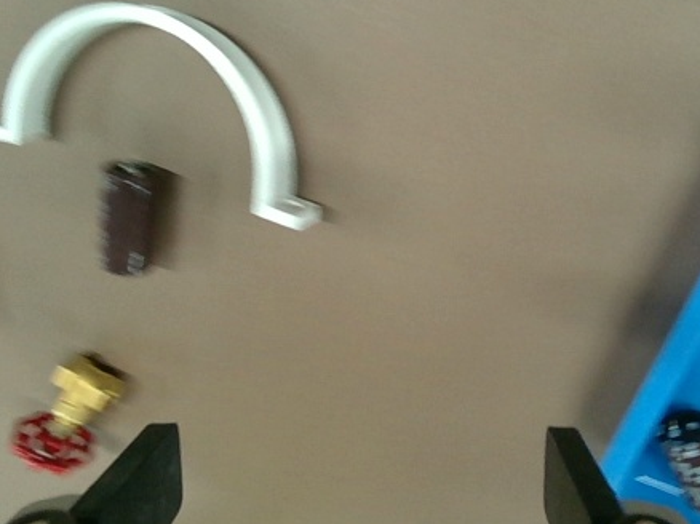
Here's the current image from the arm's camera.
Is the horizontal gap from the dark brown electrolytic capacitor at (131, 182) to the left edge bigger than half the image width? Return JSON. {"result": "no"}
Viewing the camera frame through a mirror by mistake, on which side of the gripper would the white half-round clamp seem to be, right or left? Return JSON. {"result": "right"}
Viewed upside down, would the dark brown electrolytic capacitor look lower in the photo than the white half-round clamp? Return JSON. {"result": "no"}
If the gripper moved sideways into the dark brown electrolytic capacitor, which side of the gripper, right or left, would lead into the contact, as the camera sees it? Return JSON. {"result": "left"}
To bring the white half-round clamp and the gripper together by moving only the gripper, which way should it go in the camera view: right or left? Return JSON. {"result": "left"}
